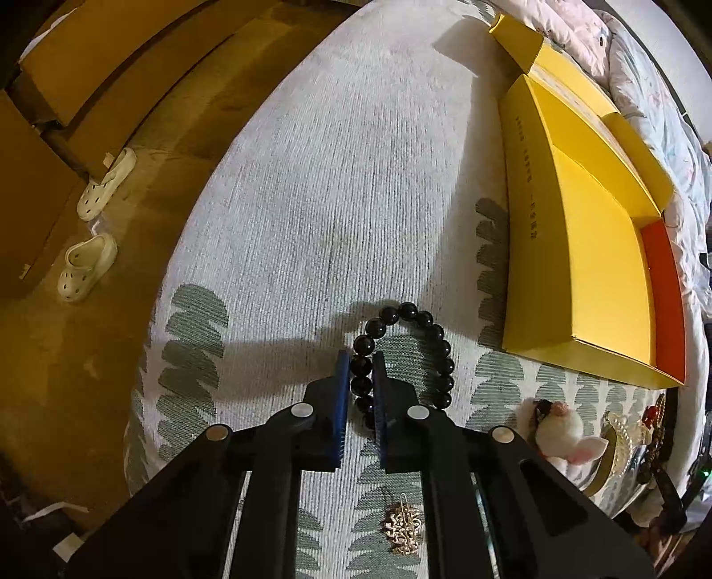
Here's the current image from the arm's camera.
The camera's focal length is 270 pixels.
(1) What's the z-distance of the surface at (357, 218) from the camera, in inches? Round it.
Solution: 6 inches.
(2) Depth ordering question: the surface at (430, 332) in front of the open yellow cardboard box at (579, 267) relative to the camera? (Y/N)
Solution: Y.
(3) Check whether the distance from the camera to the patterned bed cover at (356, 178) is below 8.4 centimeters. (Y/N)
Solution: N.
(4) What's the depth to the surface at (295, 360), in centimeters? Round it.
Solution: 13 centimeters.
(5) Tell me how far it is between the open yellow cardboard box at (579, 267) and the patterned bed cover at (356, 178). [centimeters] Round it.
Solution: 20 centimeters.
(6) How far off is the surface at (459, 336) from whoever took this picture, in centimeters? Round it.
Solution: 15 centimeters.
